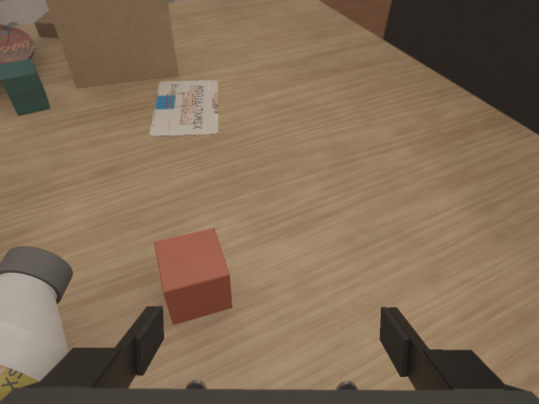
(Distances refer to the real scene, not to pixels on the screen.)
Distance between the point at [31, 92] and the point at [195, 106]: 5.1 in
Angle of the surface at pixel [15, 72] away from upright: 89°
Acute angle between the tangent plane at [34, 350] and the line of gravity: 30°
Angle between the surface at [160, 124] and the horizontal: 0°
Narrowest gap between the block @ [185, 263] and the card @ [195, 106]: 4.9 in
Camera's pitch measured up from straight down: 45°
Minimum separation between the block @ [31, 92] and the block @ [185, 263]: 8.2 in
